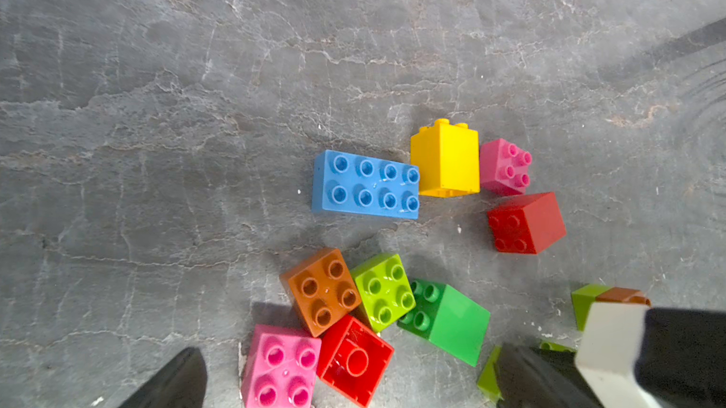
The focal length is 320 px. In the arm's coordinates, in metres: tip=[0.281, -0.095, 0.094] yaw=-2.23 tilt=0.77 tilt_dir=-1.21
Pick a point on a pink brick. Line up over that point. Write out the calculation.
Pink brick: pixel (280, 368)
Spot straight below the gripper: (274, 309)
Error right in the image ≈ -0.002 m
Error up in the image ≈ -0.022 m
Image right, in the arm's axes = (cos(yaw), sin(yaw)) = (cos(-2.23), sin(-2.23)) = (-0.612, -0.790)
Image up, in the arm's axes = (-sin(yaw), cos(yaw)) = (0.790, -0.612)
Move = error right × image right + error up × image up = -0.002 × (-0.612, -0.790) + (-0.022) × (0.790, -0.612) = (-0.016, 0.015) m
New position = tip + move = (0.281, -0.095) + (-0.016, 0.015) = (0.265, -0.080) m
Distance to move = √((-0.016)² + 0.015²) = 0.022 m
Already lined up (within 0.02 m)? 0.022 ≥ 0.02, so no
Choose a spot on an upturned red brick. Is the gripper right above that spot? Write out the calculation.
Upturned red brick: pixel (354, 361)
Spot straight below the gripper: (274, 309)
Error right in the image ≈ 0.039 m
Error up in the image ≈ -0.026 m
Image right, in the arm's axes = (cos(yaw), sin(yaw)) = (cos(-2.23), sin(-2.23)) = (-0.612, -0.790)
Image up, in the arm's axes = (-sin(yaw), cos(yaw)) = (0.790, -0.612)
Move = error right × image right + error up × image up = 0.039 × (-0.612, -0.790) + (-0.026) × (0.790, -0.612) = (-0.044, -0.015) m
New position = tip + move = (0.281, -0.095) + (-0.044, -0.015) = (0.237, -0.110) m
Distance to move = √((-0.044)² + (-0.015)²) = 0.046 m
Lined up (within 0.02 m)? 0.046 ≥ 0.02, so no
